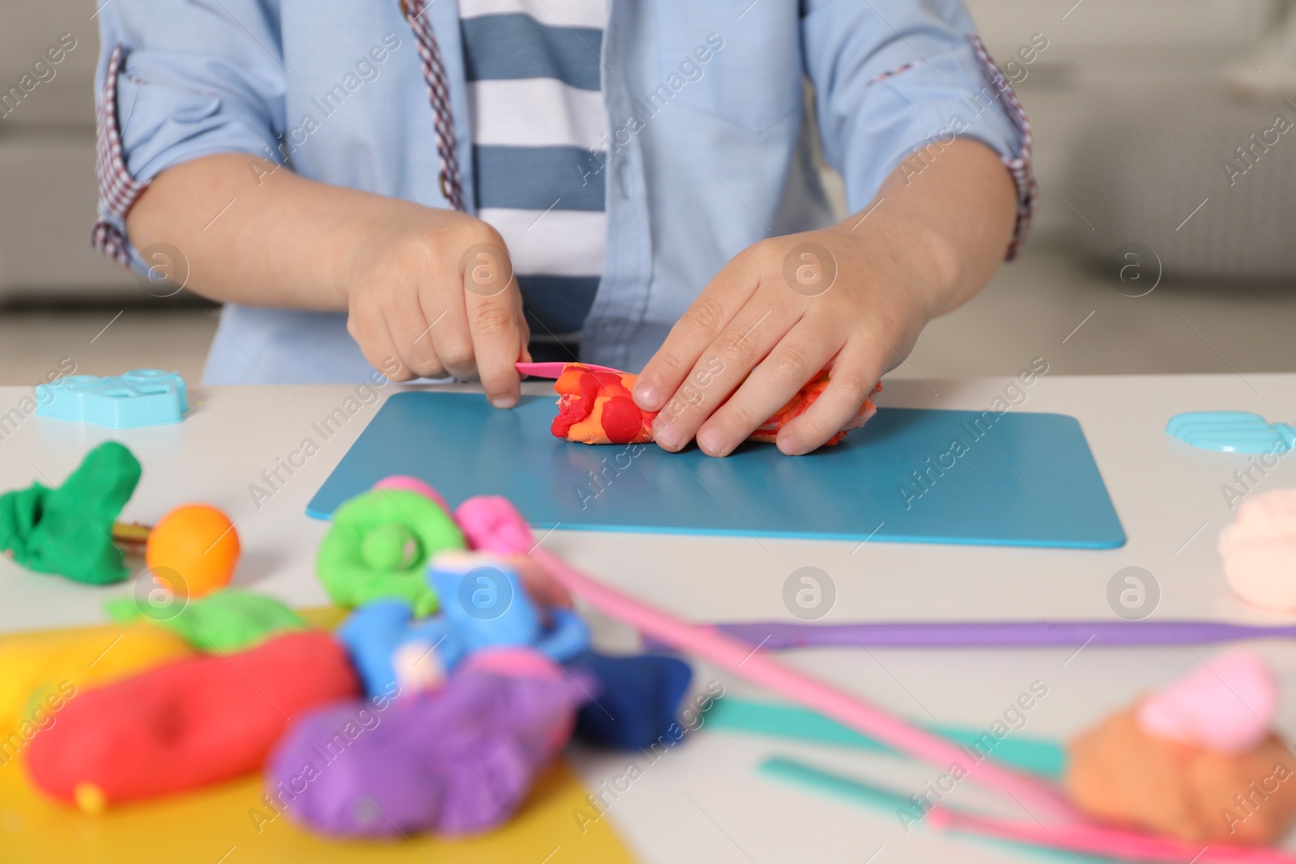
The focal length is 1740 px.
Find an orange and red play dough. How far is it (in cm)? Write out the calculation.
Location: (185, 721)
Opposite edges: (32, 776), (349, 662)
Size in pixels = √((349 − 32)² + (776 − 662)²) = 337 px
Real size ≈ 6.9 cm
Depth = focal length × real size / size in pixels = 1740 × 6.9 / 337 = 35.6 cm
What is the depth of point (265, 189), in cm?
71.6
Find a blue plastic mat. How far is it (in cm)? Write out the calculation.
Location: (753, 483)
Opposite edges: (345, 457), (1103, 490)
Size in pixels = √((1103 − 345)² + (490 − 457)²) = 759 px
Real size ≈ 24.2 cm
Depth = focal length × real size / size in pixels = 1740 × 24.2 / 759 = 55.5 cm
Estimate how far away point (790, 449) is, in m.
0.59
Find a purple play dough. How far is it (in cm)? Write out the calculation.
Location: (423, 757)
Opposite edges: (270, 793), (589, 697)
Size in pixels = √((589 − 270)² + (793 − 697)²) = 333 px
Real size ≈ 6.6 cm
Depth = focal length × real size / size in pixels = 1740 × 6.6 / 333 = 34.5 cm
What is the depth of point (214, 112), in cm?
75.9
